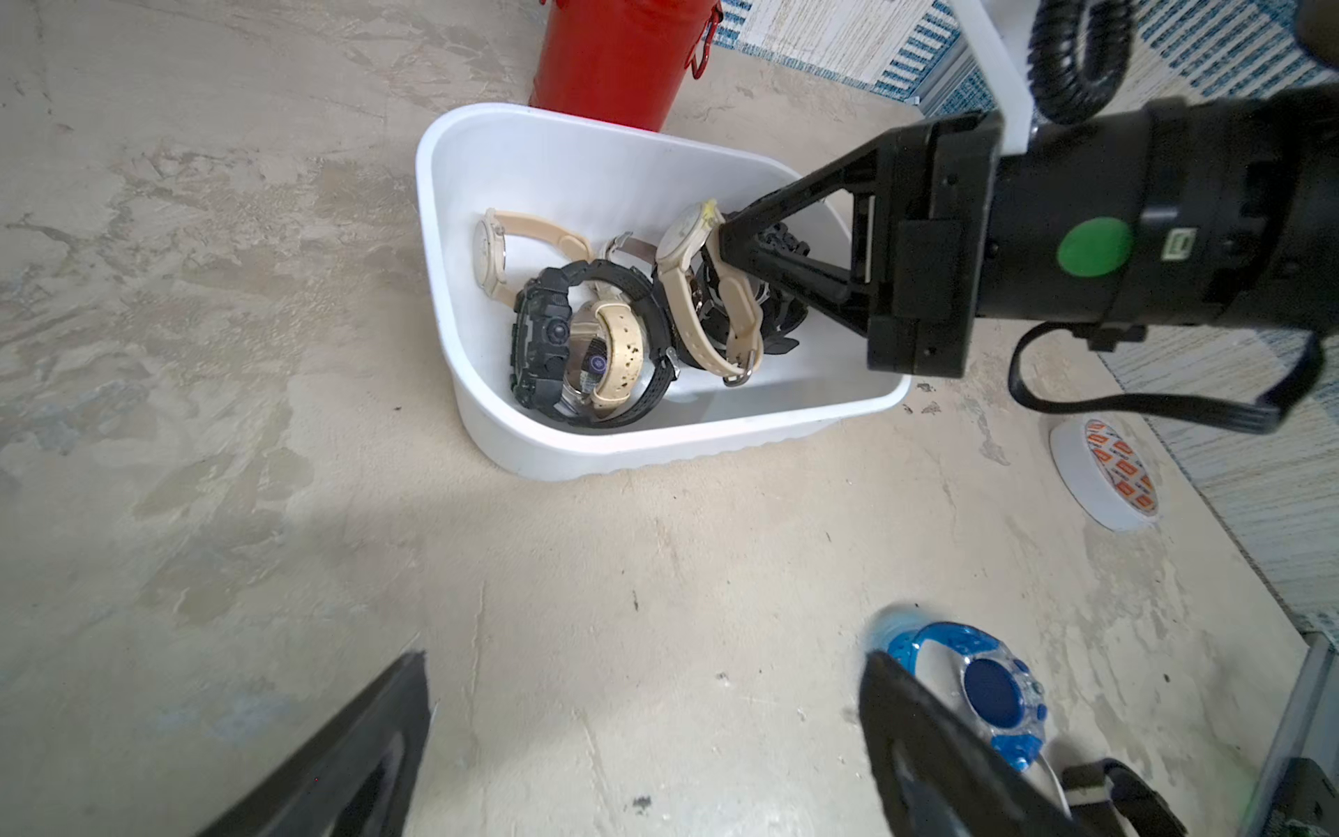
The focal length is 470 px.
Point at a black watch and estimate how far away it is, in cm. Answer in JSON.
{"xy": [541, 329], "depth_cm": 19.0}
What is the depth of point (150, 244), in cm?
18.8
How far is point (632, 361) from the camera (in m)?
0.20
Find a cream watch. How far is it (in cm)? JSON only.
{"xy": [690, 234], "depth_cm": 21.9}
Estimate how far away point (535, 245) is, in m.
0.26
